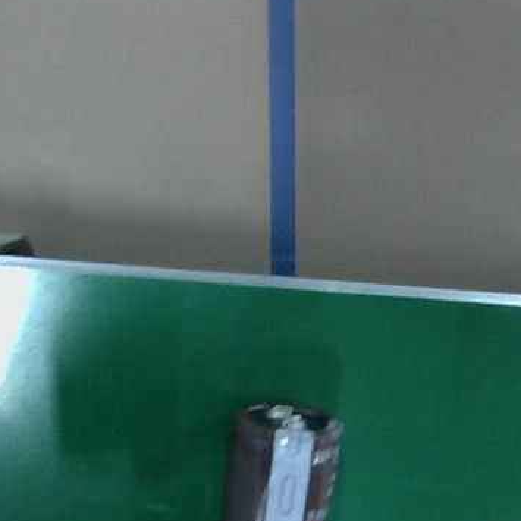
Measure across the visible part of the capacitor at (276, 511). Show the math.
Actual size ≈ 2.9 cm
Opposite edges: (225, 504), (326, 518)
Apparent size = √((326 − 225)² + (518 − 504)²) = 102 px
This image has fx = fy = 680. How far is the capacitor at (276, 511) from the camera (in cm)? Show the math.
Distance = focal length × actual size ÷ apparent size = 680 × 2.9 ÷ 102 = 19.3 cm
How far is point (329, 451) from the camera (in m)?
0.188
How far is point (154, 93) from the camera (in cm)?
25.0
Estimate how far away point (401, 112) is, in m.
0.262
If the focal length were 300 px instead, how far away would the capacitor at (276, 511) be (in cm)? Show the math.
Distance = focal length × actual size ÷ apparent size = 300 × 2.9 ÷ 102 = 8.5 cm
